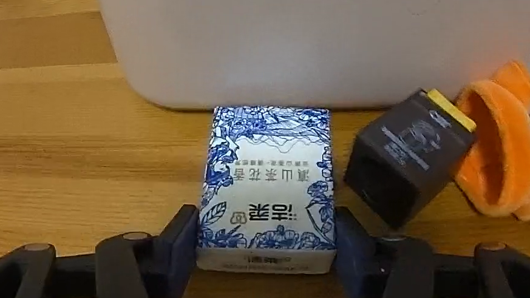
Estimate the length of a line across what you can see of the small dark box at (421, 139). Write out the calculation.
Real size ~ 5.2 cm
Edge pixels: (362, 199), (454, 107)
Size in pixels = sqrt((454 - 362)**2 + (199 - 107)**2) = 130 px
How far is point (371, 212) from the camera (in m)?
0.178
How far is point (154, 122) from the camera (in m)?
0.207
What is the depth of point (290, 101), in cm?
19.7
